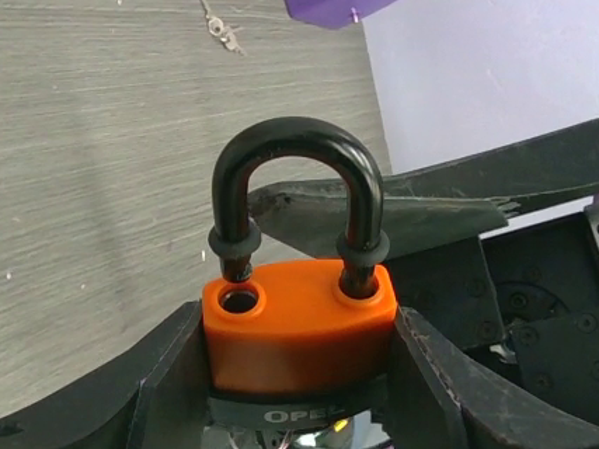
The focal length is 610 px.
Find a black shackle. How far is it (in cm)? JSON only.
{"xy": [286, 136], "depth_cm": 10.2}
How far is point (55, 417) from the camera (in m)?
0.077
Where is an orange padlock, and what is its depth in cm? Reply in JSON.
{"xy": [299, 317], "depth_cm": 12.6}
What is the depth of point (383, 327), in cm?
12.8
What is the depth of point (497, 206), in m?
0.181
